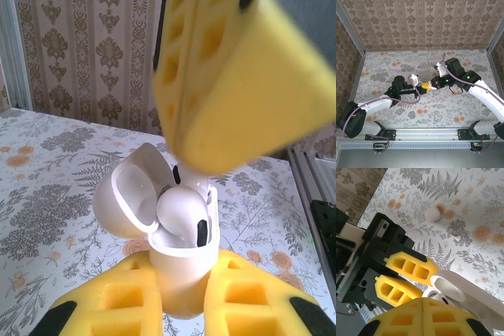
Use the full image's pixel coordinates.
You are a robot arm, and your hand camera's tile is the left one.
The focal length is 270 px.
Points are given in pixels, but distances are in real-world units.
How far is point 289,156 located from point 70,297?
2.173 feet

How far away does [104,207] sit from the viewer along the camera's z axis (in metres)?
0.07

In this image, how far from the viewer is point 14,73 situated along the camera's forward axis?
0.72 m

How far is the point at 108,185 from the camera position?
0.245 ft

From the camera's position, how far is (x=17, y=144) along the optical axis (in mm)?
566

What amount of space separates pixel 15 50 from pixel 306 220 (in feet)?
2.51

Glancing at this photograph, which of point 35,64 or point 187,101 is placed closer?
point 187,101

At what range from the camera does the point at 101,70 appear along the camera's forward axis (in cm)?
68.2

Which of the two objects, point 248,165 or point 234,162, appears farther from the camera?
point 248,165

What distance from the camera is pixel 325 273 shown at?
0.36m

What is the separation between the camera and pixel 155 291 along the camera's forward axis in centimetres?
6.7

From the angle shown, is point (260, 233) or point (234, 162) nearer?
point (234, 162)

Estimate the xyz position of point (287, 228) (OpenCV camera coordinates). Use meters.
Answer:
(0.194, 0.098, 0.434)

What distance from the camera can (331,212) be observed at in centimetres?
46.5

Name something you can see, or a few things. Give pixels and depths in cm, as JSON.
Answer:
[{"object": "case", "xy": [178, 273], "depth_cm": 7.4}]

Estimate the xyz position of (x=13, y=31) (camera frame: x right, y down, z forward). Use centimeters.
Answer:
(-37.4, -33.2, 66.9)

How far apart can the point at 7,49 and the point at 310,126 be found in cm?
80.9

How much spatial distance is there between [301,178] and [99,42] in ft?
1.82
